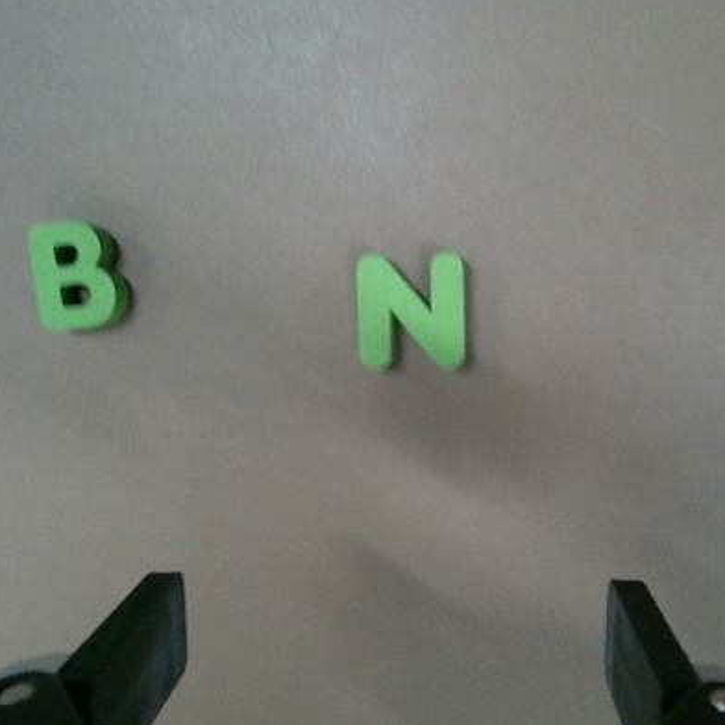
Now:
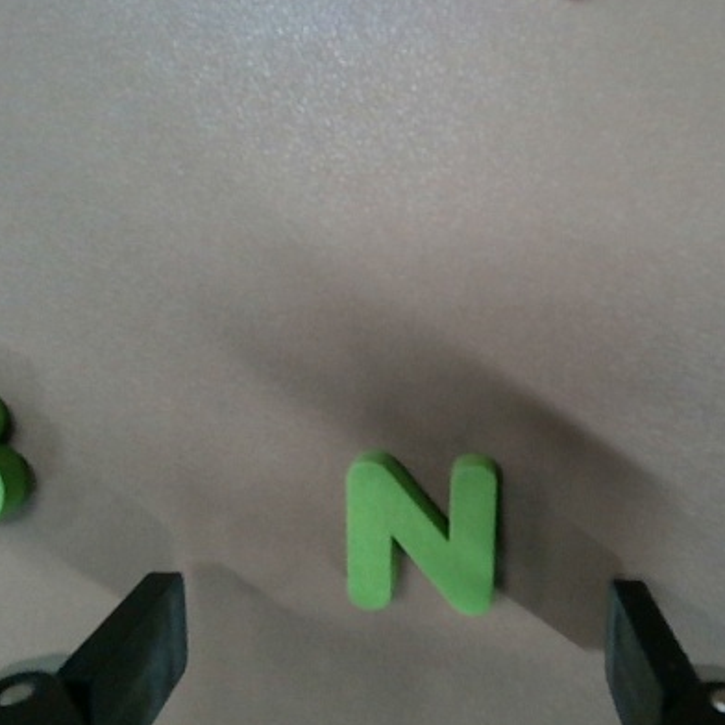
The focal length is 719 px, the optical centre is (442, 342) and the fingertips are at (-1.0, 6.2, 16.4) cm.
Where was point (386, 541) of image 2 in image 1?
[386, 314]
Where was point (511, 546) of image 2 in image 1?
[477, 319]
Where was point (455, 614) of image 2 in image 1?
[438, 370]
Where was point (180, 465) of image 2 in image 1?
[238, 273]
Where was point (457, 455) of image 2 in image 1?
[435, 250]
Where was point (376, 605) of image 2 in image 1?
[380, 363]
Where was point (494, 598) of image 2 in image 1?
[466, 360]
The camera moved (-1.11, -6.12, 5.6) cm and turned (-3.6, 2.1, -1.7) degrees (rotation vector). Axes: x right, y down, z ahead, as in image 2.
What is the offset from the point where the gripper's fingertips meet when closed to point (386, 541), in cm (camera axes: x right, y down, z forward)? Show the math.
Match in image 1: (386, 314)
Lens distortion: small
Without the rotation = (386, 314) rotated by (3.6, -2.1, 1.7) degrees = (361, 266)
Disparity in y = 266 - 541 = -275 px
Pixels from centre = 266 - 342 = -76 px
Depth = (focal length * move down - pixels from centre * move ahead) / disparity = (719 * (-6.12) - (-76) * 5.6) / (-275) = (-4400.28 - (-425.6)) / (-275) = -3974.68 / (-275) = 14.5 cm
Right of the camera = (x - centre x) * depth / focal length = (386 - 442) * 14.5 / 719 = -1.1 cm
Down from the camera = (y - centre y) * depth / focal length = (541 - 342) * 14.5 / 719 = 4.0 cm
Offset = (right, down, depth) - fingertips = (-1.1, 4.0, 14.5) - (-1.0, 6.2, 16.4) = (-0.1, -2.2, -1.9) cm
Between the fingers? no
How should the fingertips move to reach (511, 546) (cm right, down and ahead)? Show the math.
Match in image 1: (477, 319)
Lens distortion: small
Without the rotation = (477, 319) rotated by (3.6, -2.1, 1.7) degrees = (452, 274)
Disparity in y = 274 - 546 = -272 px
Pixels from centre = 274 - 342 = -68 px
Depth = (focal length * move down - pixels from centre * move ahead) / disparity = (719 * (-6.12) - (-68) * 5.6) / (-272) = (-4400.28 - (-380.8)) / (-272) = -4019.48 / (-272) = 14.8 cm
Right of the camera = (x - centre x) * depth / focal length = (511 - 442) * 14.8 / 719 = 1.4 cm
Down from the camera = (y - centre y) * depth / focal length = (546 - 342) * 14.8 / 719 = 4.2 cm
Offset = (right, down, depth) - fingertips = (1.4, 4.2, 14.8) - (-1.0, 6.2, 16.4) = (2.4, -2.0, -1.6) cm
Between the fingers? no
